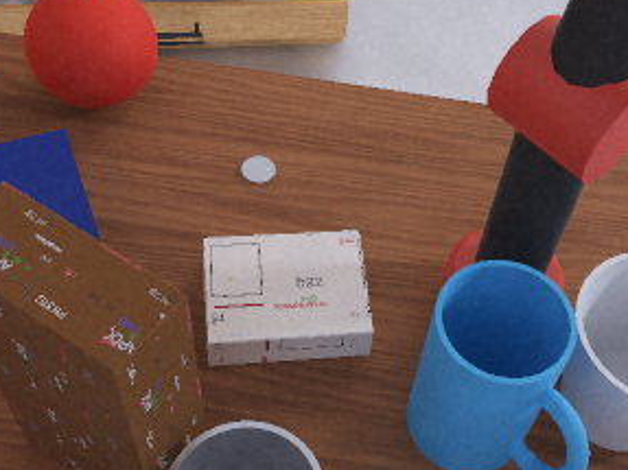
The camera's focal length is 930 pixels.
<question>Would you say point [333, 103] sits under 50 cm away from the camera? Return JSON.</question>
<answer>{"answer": false}</answer>
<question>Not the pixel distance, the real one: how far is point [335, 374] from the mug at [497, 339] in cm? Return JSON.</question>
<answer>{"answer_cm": 9.3}</answer>
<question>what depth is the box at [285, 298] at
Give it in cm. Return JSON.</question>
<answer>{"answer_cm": 51.4}</answer>
